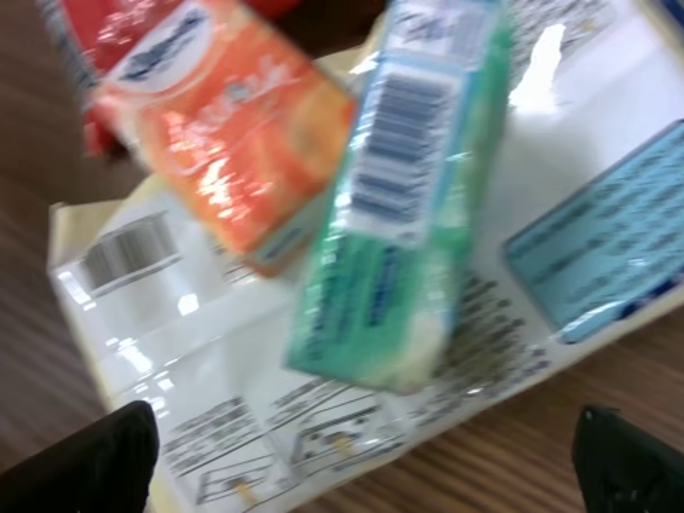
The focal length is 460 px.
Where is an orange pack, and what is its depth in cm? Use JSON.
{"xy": [221, 106], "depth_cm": 12.3}
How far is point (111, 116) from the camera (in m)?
0.129
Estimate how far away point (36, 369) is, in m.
0.197
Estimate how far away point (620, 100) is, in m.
0.117
